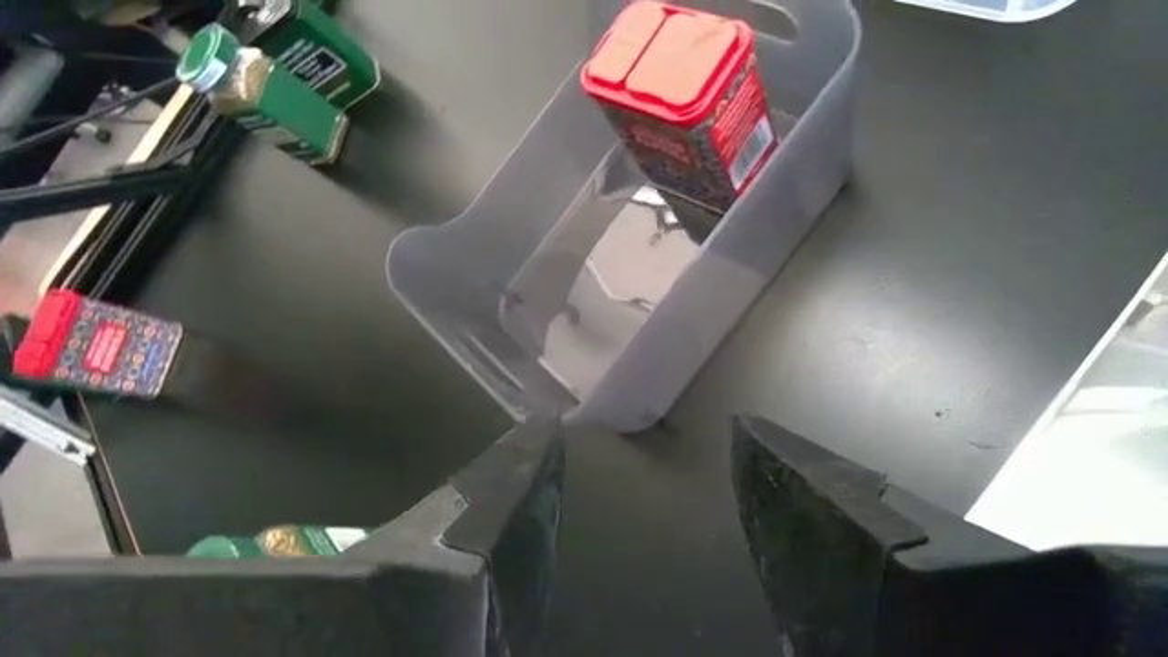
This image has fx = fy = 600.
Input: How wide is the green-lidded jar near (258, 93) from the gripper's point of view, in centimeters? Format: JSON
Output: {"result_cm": 5.1}
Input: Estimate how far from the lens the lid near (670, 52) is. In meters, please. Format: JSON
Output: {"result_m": 0.233}
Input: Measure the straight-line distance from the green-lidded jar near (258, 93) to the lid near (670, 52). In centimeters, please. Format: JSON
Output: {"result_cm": 33.4}
